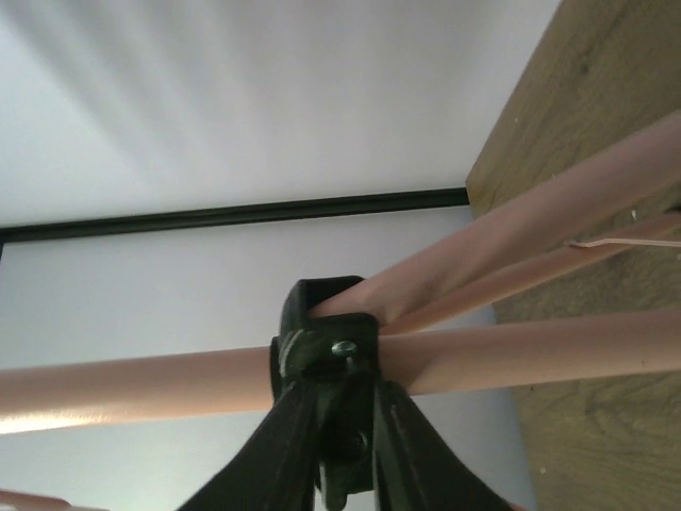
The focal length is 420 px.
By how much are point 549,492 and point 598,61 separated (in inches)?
21.37

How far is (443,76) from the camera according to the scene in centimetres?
54.2

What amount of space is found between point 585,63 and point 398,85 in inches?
8.69

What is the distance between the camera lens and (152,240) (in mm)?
836

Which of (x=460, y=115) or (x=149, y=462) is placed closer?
(x=460, y=115)

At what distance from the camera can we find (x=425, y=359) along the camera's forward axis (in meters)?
0.114

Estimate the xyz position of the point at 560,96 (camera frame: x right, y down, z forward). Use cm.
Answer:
(24.9, -17.8, 46.1)

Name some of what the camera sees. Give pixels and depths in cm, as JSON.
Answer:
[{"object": "pole", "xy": [138, 389], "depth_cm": 11.3}, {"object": "black collar", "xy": [319, 330], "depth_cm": 9.4}]

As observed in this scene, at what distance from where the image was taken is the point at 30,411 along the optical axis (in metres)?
0.112

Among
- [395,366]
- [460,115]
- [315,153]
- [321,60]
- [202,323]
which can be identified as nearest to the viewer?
[395,366]

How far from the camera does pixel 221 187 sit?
29.90 inches

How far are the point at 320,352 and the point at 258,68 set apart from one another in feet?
1.598

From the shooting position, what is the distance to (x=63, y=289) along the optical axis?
80.4 cm

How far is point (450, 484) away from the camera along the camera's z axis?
53 mm

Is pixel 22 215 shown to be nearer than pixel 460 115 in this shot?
No

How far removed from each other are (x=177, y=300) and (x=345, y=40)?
56.0cm

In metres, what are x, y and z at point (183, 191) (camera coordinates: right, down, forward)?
(-0.283, -0.118, 0.757)

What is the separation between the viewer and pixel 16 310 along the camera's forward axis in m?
0.792
